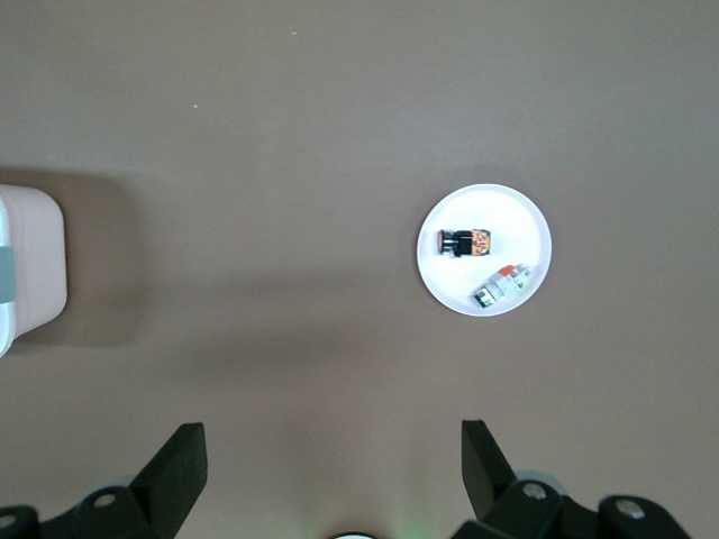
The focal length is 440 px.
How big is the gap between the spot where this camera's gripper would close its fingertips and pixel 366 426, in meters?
0.531

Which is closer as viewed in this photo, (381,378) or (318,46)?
(318,46)

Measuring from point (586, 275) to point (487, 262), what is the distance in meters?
0.146

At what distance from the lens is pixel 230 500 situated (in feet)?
2.263

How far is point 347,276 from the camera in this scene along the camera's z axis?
62.9 cm

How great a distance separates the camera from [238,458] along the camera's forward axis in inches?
26.69

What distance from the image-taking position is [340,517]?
68.9 cm

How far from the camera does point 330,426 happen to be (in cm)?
66.5

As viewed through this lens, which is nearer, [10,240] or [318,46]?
[10,240]

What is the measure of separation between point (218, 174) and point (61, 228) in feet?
0.784

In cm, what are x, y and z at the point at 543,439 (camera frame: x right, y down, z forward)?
(27.6, 25.7, 65.9)

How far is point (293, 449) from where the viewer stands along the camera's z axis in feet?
2.208

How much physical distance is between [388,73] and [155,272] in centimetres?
43.6

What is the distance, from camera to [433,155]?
601 mm

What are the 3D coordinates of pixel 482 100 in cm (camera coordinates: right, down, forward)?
(16.3, -23.2, 58.7)

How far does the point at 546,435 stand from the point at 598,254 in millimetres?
283

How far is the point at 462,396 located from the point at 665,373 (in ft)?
0.991

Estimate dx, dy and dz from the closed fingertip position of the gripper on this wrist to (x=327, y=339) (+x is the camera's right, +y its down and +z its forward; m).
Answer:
(-0.040, 0.042, 0.480)

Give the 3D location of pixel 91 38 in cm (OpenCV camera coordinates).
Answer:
(-37.0, -31.8, 58.9)

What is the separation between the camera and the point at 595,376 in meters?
0.642

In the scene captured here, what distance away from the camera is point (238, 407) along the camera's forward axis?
26.17 inches

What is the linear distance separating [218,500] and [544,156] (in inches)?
28.28

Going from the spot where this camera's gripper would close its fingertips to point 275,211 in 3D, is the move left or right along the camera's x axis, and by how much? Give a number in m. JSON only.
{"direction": "left", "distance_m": 0.112}

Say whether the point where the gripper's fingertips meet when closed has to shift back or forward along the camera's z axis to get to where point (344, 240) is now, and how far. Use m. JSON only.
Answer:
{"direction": "forward", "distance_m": 0.458}

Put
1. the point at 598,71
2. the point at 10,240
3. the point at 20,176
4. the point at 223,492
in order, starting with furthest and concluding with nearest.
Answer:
1. the point at 223,492
2. the point at 20,176
3. the point at 598,71
4. the point at 10,240

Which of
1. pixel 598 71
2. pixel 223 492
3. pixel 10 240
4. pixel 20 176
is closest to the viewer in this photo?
pixel 10 240

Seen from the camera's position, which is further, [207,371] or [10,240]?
[207,371]
